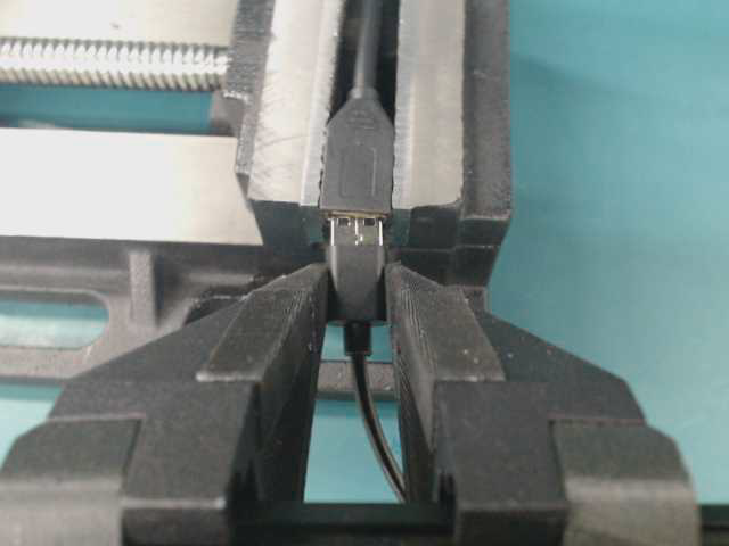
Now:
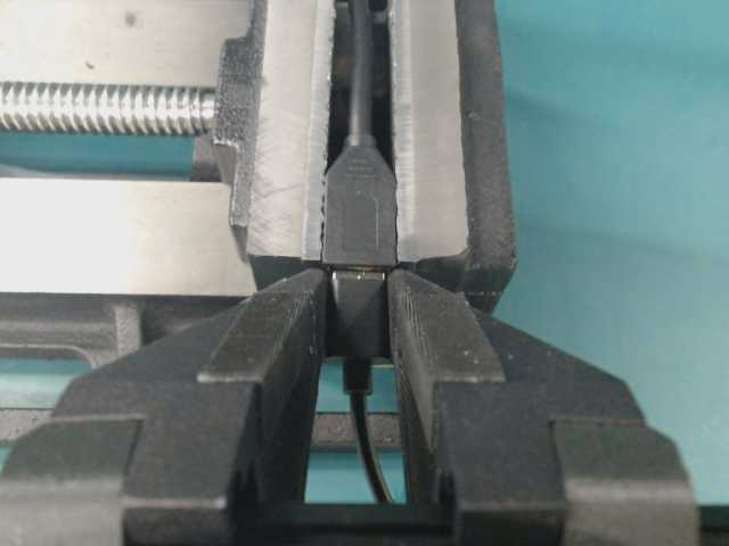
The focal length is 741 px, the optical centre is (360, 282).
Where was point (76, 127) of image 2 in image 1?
[98, 82]
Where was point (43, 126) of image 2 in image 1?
[67, 80]
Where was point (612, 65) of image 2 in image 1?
[622, 31]
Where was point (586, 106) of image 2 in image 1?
[595, 70]
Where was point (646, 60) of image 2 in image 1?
[656, 27]
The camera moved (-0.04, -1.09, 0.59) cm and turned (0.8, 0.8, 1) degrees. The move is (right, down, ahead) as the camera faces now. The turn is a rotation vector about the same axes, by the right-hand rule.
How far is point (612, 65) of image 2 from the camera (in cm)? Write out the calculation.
In image 1: (622, 31)
Lens distortion: small
With the camera's turn undone = (622, 31) rotated by (-0.8, -0.8, -1) degrees = (605, 39)
Disparity in y = 39 - 65 = -26 px
Pixels from centre = 39 - 282 = -243 px
Depth = (focal length * move down - pixels from centre * move ahead) / disparity = (741 * (-1.09) - (-243) * 0.59) / (-26) = (-807.69 - (-143.37)) / (-26) = -664.32 / (-26) = 25.6 cm
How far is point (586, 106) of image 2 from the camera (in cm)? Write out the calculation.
In image 1: (595, 70)
Lens distortion: small
With the camera's turn undone = (595, 70) rotated by (-0.8, -0.8, -1) degrees = (579, 78)
Disparity in y = 78 - 106 = -28 px
Pixels from centre = 78 - 282 = -204 px
Depth = (focal length * move down - pixels from centre * move ahead) / disparity = (741 * (-1.09) - (-204) * 0.59) / (-28) = (-807.69 - (-120.36)) / (-28) = -687.33 / (-28) = 24.5 cm
